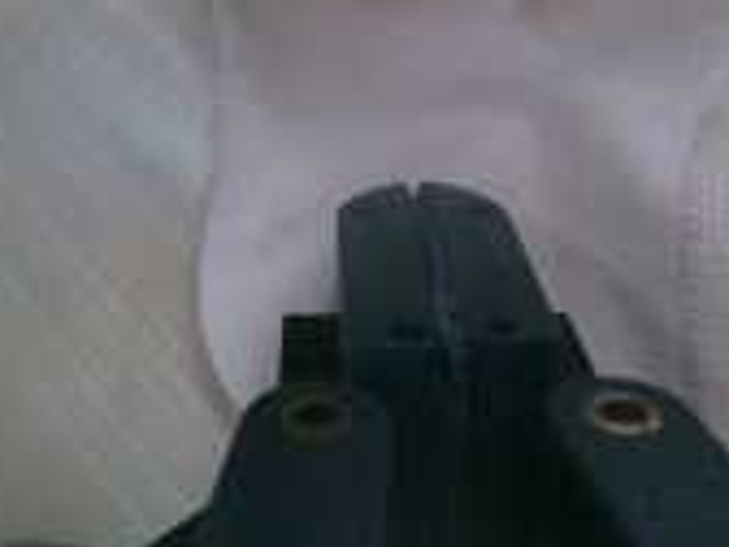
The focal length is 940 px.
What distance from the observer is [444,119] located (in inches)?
4.46

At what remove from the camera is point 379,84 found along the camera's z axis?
11.8 cm

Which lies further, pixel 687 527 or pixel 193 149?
pixel 193 149

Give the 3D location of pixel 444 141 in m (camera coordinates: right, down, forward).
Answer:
(0.009, -0.016, 0.112)

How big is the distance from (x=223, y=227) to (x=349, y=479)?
6.2cm

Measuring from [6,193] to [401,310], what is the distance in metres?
0.075

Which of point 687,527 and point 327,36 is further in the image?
point 327,36

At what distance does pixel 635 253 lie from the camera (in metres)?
0.100

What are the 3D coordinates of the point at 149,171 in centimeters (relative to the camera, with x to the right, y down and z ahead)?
(-3.0, -1.4, 13.0)

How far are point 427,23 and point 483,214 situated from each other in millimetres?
42

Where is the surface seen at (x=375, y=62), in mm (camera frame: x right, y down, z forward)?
(1, -27, 120)

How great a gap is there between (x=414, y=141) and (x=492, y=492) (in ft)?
0.164

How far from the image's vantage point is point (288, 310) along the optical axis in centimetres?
10.6

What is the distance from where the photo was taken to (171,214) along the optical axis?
126 mm

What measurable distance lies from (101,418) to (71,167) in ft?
0.125

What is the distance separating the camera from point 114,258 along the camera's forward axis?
124mm

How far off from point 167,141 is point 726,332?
78 millimetres

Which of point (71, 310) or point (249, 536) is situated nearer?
point (249, 536)

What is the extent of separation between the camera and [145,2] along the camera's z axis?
0.476ft

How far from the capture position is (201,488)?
11.0 centimetres

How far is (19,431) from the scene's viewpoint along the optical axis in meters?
0.113
